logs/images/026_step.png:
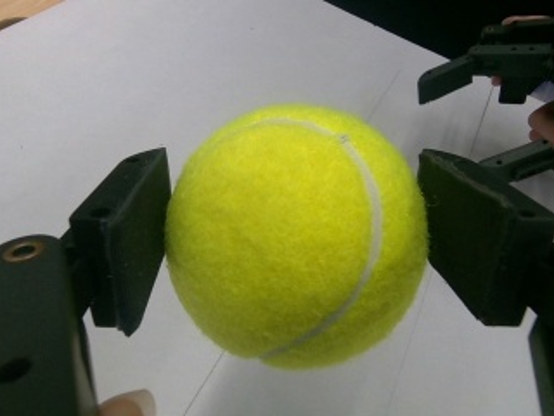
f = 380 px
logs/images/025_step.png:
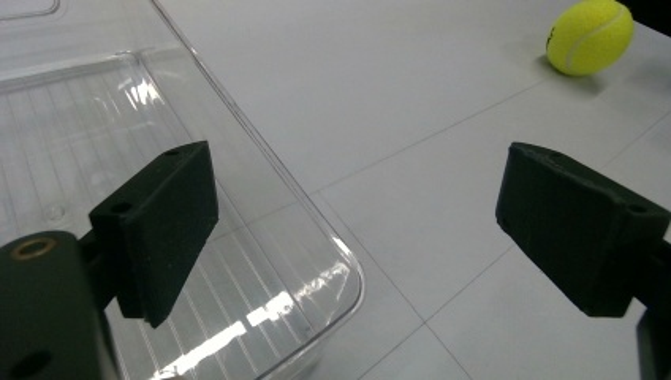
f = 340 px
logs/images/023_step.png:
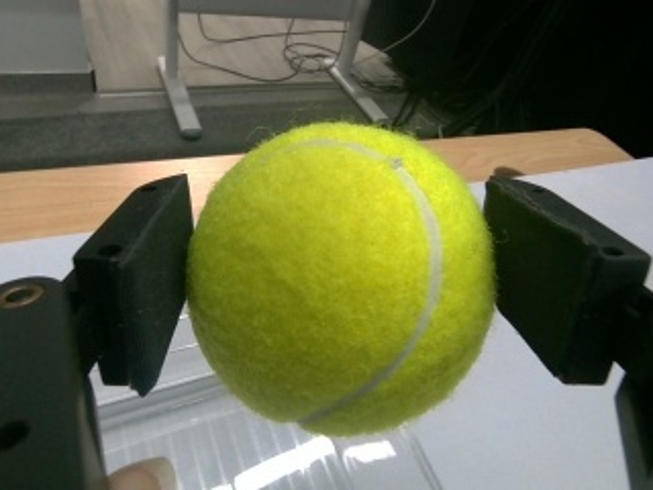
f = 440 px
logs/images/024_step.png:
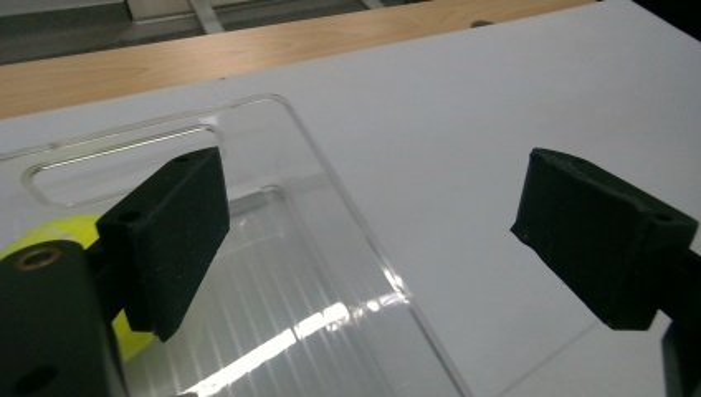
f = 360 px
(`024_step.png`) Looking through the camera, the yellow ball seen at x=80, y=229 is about 163 mm away.
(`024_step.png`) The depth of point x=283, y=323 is 190 mm.
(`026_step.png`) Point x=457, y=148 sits 345 mm from the camera.
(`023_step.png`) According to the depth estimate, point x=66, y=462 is 43 mm from the camera.
